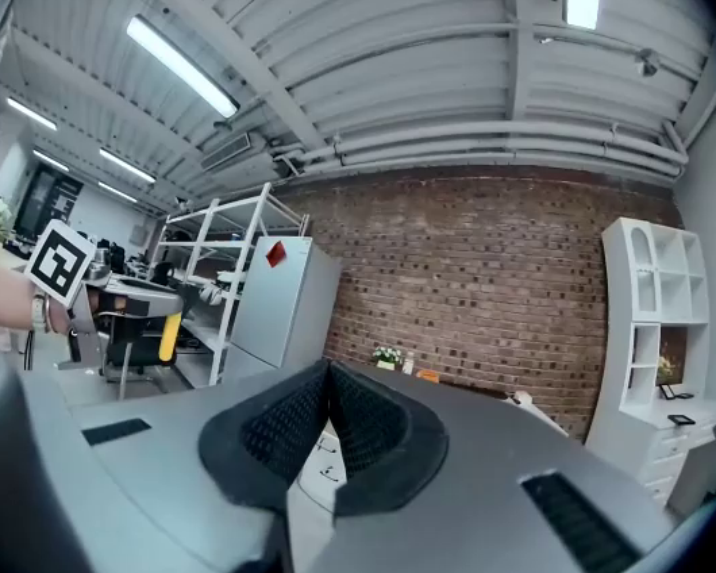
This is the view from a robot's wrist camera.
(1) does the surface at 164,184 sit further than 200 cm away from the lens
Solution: yes
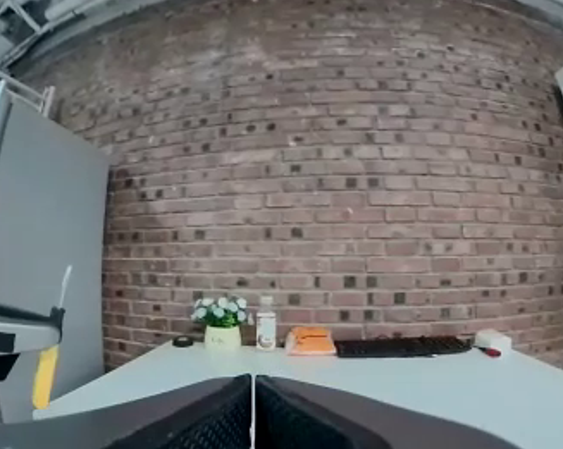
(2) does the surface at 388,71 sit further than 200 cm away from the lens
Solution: no
